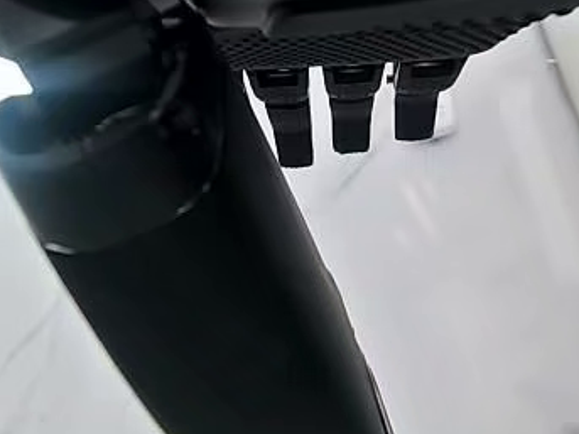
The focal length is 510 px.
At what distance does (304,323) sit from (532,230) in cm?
58.2

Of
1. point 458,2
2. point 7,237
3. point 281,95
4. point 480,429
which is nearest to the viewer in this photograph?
point 458,2

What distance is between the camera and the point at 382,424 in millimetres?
86

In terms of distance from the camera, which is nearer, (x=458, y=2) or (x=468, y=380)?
(x=458, y=2)

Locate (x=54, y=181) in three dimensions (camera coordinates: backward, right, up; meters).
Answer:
(-0.053, -0.025, 0.004)

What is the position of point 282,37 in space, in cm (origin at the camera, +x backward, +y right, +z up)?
(-6.5, -0.1, 2.3)

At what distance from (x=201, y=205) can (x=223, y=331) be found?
0.056 ft

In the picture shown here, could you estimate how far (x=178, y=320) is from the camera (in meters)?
0.062

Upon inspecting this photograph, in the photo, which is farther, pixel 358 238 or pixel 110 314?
pixel 358 238

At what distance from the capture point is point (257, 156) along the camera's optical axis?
6.3cm

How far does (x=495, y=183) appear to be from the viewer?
0.615 meters

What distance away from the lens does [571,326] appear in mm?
535

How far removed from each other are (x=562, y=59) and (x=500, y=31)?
2.091ft

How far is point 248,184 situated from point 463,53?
0.043 m

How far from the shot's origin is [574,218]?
564mm

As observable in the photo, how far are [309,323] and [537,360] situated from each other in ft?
1.820

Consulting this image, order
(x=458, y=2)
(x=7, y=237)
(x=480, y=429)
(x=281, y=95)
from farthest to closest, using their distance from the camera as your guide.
(x=7, y=237) > (x=480, y=429) > (x=281, y=95) > (x=458, y=2)

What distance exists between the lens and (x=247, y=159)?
6.1 centimetres

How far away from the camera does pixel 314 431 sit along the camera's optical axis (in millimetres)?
73

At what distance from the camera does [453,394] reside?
0.567 m

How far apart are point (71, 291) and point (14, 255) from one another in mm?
1113

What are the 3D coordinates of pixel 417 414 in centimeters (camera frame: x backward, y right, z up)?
(-57.8, 14.3, -22.0)
